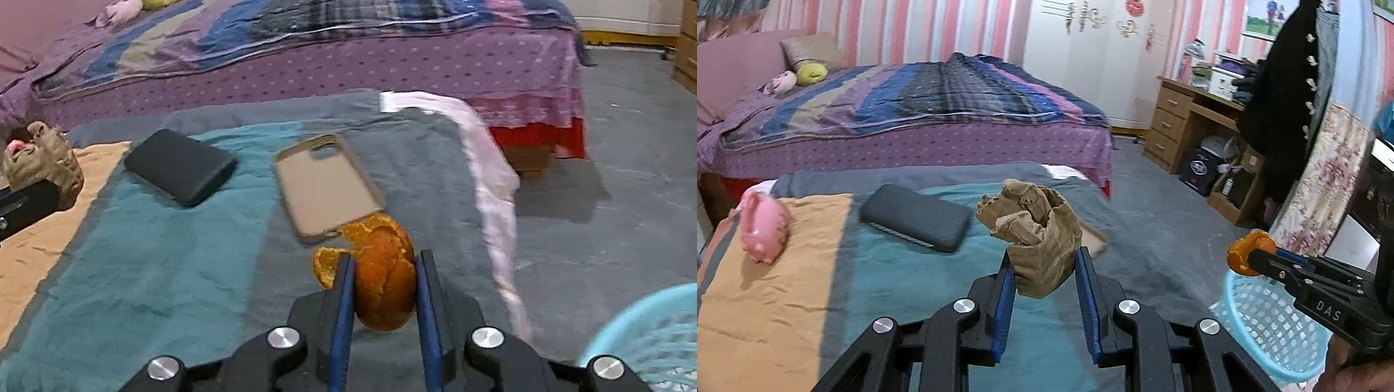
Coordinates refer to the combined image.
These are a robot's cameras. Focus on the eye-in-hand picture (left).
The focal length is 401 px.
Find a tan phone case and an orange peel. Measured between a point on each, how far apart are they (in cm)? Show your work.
Tan phone case: at (327, 186), depth ~ 36.5 cm
Orange peel: at (381, 280), depth ~ 10.7 cm
Difference in the image plane ~ 5.2 cm
Depth difference = 36.5 - 10.7 = 25.8 cm
Distance = sqrt(difference in the image plane**2 + depth difference**2) = sqrt(5.2**2 + 25.8**2) = 26.3 cm
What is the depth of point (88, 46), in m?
1.16
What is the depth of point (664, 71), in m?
1.78
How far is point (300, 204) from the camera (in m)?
0.35
